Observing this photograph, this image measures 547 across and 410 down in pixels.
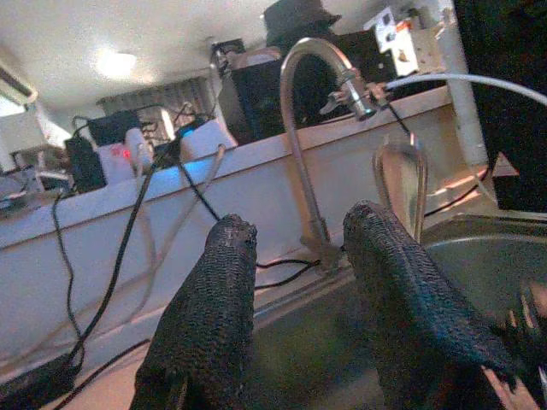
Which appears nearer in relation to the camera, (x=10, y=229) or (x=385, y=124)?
(x=10, y=229)

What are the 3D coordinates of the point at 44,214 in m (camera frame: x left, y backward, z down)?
(0.300, -0.441, 0.009)

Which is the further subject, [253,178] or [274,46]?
[274,46]

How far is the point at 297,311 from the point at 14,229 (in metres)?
0.384

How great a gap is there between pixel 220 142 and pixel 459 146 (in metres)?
0.504

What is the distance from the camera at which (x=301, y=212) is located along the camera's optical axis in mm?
581

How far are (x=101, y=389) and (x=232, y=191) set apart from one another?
31.0cm

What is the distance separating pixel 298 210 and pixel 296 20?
0.403 metres

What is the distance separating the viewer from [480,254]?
1.719 ft

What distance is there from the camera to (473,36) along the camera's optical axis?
50.7cm

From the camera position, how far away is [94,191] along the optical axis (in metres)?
0.461

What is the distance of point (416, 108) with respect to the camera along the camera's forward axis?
25.90 inches

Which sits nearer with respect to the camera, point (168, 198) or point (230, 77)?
point (168, 198)

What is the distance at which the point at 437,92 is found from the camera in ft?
2.212

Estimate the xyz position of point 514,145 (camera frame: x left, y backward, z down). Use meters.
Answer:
(-0.360, -0.517, -0.094)

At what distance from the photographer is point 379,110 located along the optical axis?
358 mm

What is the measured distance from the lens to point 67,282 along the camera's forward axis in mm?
458

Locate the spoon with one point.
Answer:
(401, 181)
